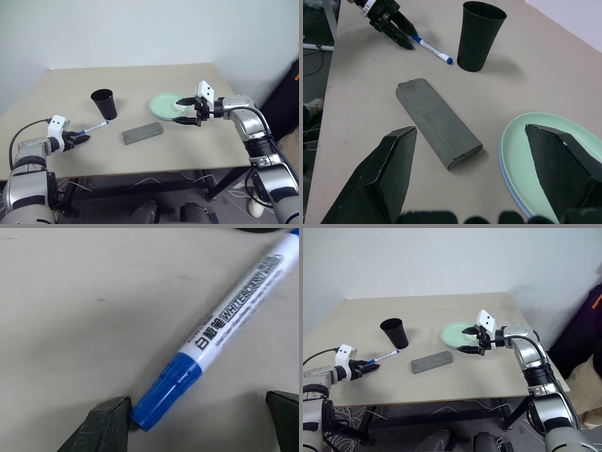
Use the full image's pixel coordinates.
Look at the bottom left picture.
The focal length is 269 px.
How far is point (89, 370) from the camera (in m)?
0.112
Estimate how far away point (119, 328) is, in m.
0.118
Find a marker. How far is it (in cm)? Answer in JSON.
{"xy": [227, 324], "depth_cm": 11.1}
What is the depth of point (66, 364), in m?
0.113
